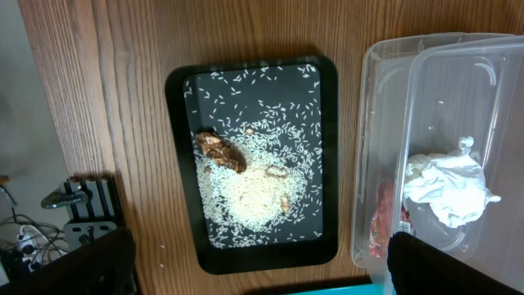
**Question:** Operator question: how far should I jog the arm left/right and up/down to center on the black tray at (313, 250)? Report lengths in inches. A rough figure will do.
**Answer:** Right by 3 inches, down by 9 inches

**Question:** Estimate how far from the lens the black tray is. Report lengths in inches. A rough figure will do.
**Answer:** 16 inches

